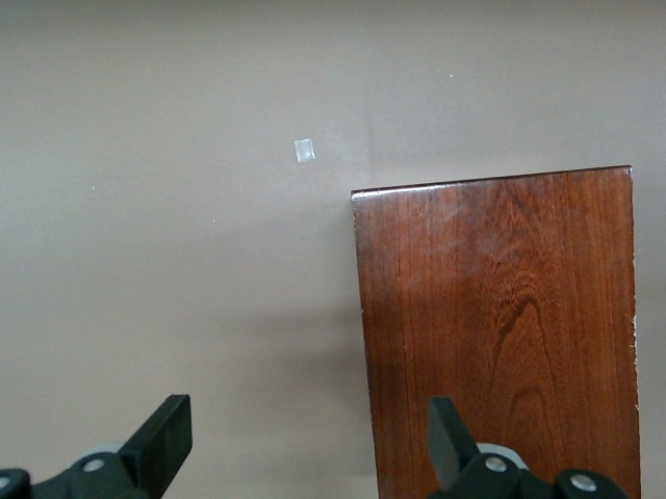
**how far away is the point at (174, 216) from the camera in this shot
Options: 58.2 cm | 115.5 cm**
58.2 cm

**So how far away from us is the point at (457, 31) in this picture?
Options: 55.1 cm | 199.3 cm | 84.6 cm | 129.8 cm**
55.1 cm

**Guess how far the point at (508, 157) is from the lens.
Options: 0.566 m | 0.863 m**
0.566 m

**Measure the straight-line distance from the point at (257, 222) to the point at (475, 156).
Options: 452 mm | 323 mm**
323 mm

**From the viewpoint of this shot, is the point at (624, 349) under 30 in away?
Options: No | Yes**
Yes

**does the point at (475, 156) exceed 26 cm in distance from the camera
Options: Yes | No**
Yes

